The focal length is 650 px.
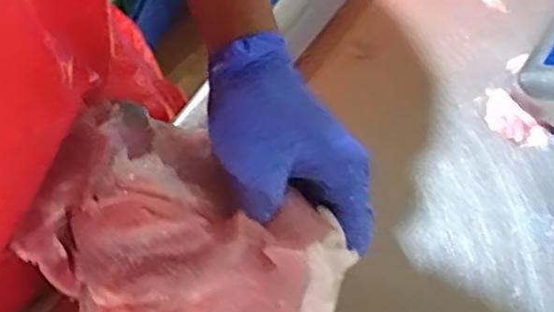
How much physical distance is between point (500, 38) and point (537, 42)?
0.099ft

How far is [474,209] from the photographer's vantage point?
50.5cm

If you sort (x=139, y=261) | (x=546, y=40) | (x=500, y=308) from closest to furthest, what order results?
(x=139, y=261) < (x=500, y=308) < (x=546, y=40)

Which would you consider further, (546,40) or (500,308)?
(546,40)

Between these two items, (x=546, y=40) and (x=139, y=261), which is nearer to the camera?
(x=139, y=261)

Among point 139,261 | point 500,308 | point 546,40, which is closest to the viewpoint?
point 139,261

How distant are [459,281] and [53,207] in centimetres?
30.4

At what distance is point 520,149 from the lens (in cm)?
52.9

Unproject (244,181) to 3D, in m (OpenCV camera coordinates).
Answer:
(-0.016, 0.013, 0.318)

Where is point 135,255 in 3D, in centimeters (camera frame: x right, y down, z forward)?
(-6.5, 4.6, 29.4)

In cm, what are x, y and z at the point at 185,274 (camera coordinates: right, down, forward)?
(-4.1, 5.3, 28.8)

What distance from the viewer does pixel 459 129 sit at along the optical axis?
53.2 cm

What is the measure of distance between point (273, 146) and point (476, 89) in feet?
0.91

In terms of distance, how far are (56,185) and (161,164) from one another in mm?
58

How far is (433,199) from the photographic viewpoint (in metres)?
0.51

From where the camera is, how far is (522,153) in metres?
0.53

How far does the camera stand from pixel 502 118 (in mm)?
534

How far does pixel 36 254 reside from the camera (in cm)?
30.5

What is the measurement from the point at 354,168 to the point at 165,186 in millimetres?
98

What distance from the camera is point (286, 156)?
1.068 feet

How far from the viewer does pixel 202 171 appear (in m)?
0.35

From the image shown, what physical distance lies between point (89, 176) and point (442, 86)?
1.076ft
